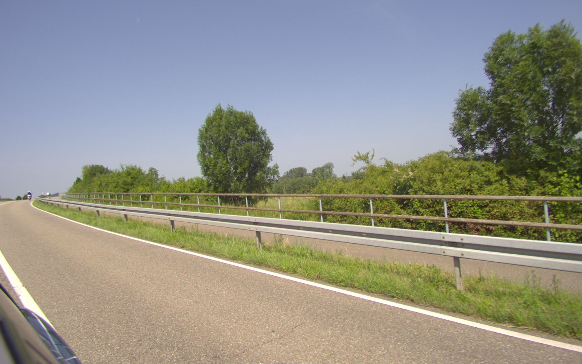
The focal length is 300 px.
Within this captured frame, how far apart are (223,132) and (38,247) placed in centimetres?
976

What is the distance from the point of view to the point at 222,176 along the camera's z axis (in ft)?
55.4

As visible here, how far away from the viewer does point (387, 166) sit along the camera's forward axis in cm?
1167

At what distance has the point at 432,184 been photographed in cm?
881

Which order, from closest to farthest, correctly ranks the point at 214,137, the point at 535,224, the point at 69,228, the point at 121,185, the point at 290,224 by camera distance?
the point at 535,224, the point at 290,224, the point at 69,228, the point at 214,137, the point at 121,185

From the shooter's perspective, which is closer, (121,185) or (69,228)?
(69,228)

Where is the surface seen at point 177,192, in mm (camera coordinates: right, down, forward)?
(-7588, 786, 21049)

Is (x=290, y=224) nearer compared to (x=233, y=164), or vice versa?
(x=290, y=224)

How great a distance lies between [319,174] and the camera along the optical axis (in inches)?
469

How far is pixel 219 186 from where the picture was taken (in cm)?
1761

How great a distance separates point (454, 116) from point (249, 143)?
38.3ft

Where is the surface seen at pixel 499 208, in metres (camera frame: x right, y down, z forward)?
(6.12, 0.77, 8.70)

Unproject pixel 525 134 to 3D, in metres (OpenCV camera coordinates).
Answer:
(6.33, -1.19, 8.02)

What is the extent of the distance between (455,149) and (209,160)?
12.4 m

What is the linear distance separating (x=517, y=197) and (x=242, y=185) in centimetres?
1277

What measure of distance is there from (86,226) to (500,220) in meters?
15.8

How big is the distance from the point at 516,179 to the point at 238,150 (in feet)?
41.3

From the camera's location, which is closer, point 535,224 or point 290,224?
point 535,224

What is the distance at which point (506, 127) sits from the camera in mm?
7791

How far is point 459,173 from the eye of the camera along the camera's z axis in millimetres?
8433

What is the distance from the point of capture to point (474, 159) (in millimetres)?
9178

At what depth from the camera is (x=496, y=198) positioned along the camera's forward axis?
7.01 meters

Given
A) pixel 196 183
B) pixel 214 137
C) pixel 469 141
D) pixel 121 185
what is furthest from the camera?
pixel 121 185
